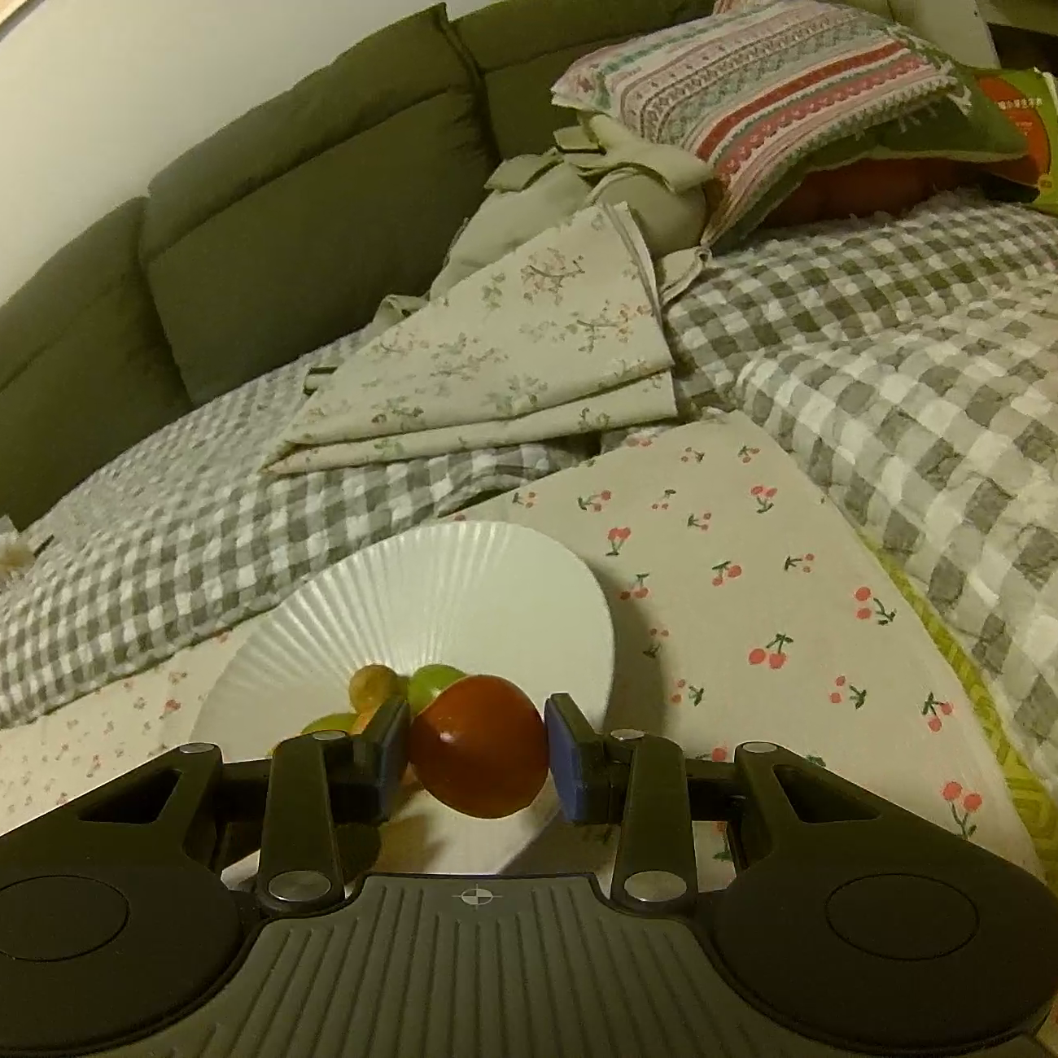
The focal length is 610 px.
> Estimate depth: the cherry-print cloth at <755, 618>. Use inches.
The cherry-print cloth at <755, 618> sits 8.5 in from the camera.
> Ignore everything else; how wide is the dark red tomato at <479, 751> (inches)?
The dark red tomato at <479, 751> is approximately 1.2 in in width.
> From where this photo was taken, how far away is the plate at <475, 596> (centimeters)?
The camera sees the plate at <475, 596> at a depth of 28.7 cm.
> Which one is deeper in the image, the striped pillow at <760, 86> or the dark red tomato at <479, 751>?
Of the pair the dark red tomato at <479, 751> and the striped pillow at <760, 86>, the one farther out is the striped pillow.
